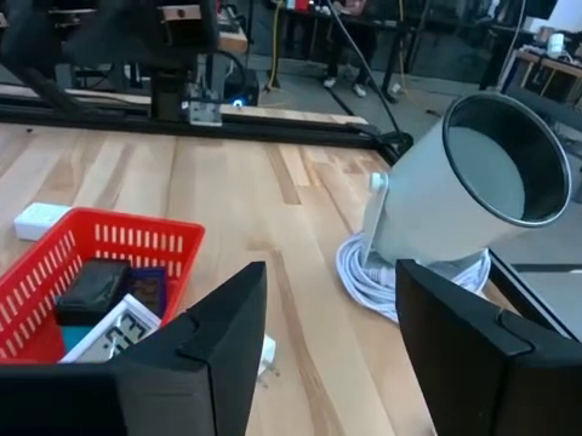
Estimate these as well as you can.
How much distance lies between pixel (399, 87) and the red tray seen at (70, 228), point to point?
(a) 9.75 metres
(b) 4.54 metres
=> (b)
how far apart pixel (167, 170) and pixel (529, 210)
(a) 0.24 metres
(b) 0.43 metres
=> (b)
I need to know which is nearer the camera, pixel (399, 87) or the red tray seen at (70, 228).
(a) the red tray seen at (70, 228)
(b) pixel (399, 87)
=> (a)
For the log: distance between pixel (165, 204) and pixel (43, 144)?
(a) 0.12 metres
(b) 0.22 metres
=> (b)
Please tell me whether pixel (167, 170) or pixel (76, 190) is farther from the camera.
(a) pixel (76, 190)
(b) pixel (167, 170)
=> (b)
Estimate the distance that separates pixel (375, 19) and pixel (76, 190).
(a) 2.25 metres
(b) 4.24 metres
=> (b)
